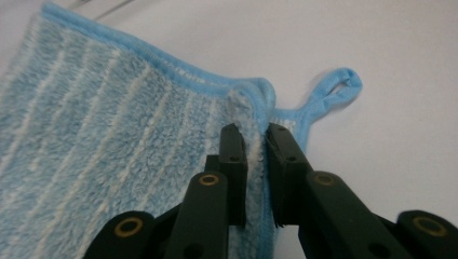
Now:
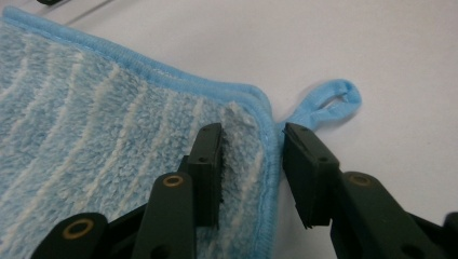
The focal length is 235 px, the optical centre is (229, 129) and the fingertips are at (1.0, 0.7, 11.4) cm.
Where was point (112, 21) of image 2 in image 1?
[135, 19]
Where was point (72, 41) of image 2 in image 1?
[109, 39]
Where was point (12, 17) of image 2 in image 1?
[51, 13]
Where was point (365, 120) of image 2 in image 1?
[367, 101]
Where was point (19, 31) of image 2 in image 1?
[59, 27]
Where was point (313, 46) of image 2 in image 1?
[324, 39]
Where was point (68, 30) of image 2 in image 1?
[105, 29]
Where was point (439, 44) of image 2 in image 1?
[428, 40]
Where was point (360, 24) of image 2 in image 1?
[363, 21]
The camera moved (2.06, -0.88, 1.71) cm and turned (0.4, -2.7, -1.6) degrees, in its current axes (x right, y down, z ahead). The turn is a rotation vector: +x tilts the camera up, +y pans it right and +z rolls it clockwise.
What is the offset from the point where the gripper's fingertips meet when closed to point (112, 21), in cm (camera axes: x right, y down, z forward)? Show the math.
In image 1: (135, 19)
Lens distortion: small
Corrected for the turn = (135, 19) rotated by (-0.4, 2.7, 1.6) degrees = (151, 20)
Disparity in x = 151 - 112 = 39 px
Pixels from centre = 151 - 229 = -78 px
Depth = (focal length · move right - pixels from centre · move ahead) / disparity = (235 · 2.06 - (-78) · 1.71) / 39 = (484.1 - (-133.38)) / 39 = 617.48 / 39 = 15.8 cm
Right of the camera = (x - centre x) · depth / focal length = (112 - 229) · 15.8 / 235 = -7.9 cm
Down from the camera = (y - centre y) · depth / focal length = (21 - 129) · 15.8 / 235 = -7.3 cm
From the fingertips = (right, down, depth) - fingertips = (-7.9, -7.3, 15.8) - (1.0, 0.7, 11.4) = (-8.9, -8.0, 4.4) cm
Between the fingers? no
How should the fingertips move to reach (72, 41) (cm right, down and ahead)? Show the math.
In image 1: (109, 39)
Lens distortion: small
Corrected for the turn = (109, 39) rotated by (-0.4, 2.7, 1.6) degrees = (125, 40)
Disparity in x = 125 - 72 = 53 px
Pixels from centre = 125 - 229 = -104 px
Depth = (focal length · move right - pixels from centre · move ahead) / disparity = (235 · 2.06 - (-104) · 1.71) / 53 = (484.1 - (-177.84)) / 53 = 661.94 / 53 = 12.5 cm
Right of the camera = (x - centre x) · depth / focal length = (72 - 229) · 12.5 / 235 = -8.4 cm
Down from the camera = (y - centre y) · depth / focal length = (41 - 129) · 12.5 / 235 = -4.7 cm
From the fingertips = (right, down, depth) - fingertips = (-8.4, -4.7, 12.5) - (1.0, 0.7, 11.4) = (-9.4, -5.4, 1.1) cm
Between the fingers? no
